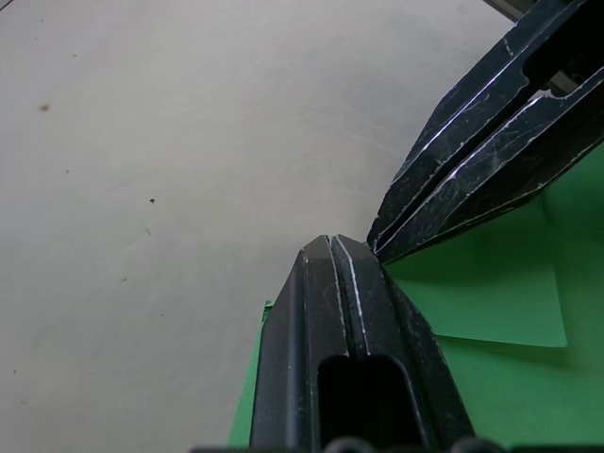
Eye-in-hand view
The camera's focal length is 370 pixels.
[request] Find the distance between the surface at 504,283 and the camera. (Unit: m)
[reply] 0.096m
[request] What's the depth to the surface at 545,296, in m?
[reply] 0.094m
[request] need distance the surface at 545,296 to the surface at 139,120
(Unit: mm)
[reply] 132mm
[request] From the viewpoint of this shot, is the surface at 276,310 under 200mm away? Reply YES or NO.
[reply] YES
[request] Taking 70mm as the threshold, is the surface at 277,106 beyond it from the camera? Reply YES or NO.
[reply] YES
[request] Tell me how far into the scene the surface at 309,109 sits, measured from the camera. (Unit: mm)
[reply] 128mm
